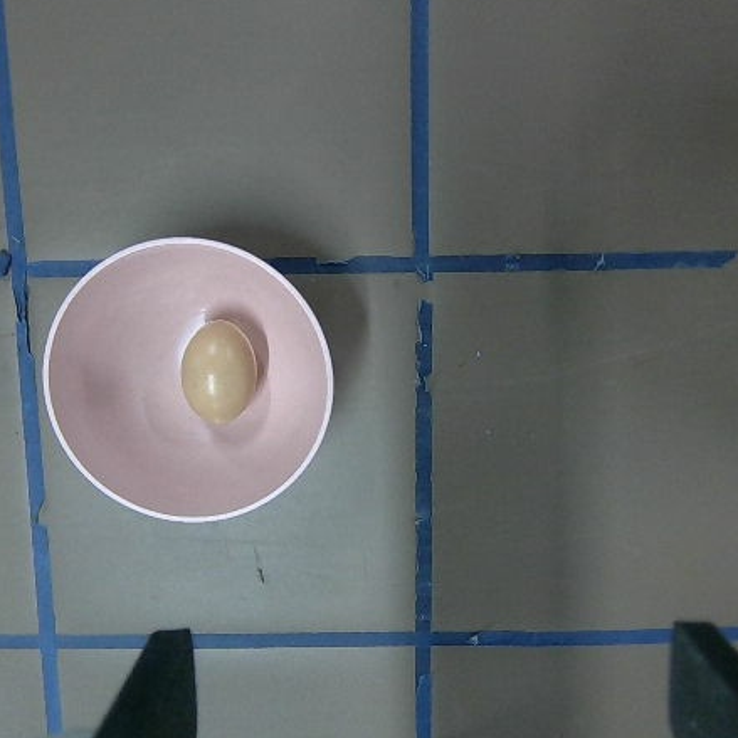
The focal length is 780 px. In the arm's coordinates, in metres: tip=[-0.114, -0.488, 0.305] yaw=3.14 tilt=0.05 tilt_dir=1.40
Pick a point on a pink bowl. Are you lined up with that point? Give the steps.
Pink bowl: pixel (123, 422)
Where the gripper would land: (391, 380)
Offset right in the picture ≈ -0.155 m
Offset up in the picture ≈ -0.017 m
Picture right, in the arm's axes = (cos(yaw), sin(yaw)) = (cos(3.14), sin(3.14)) = (-1.000, 0.002)
Picture up, in the arm's axes = (-sin(yaw), cos(yaw)) = (-0.002, -1.000)
Move = offset right · picture right + offset up · picture up = -0.155 · (-1.000, 0.002) + (-0.017) · (-0.002, -1.000) = (0.155, 0.017) m
New position = tip + move = (-0.114, -0.488) + (0.155, 0.017) = (0.041, -0.471) m
Length of the move = √(0.155² + 0.017²) = 0.156 m
Lined up (within 0.02 m)? 0.156 ≥ 0.02, so no
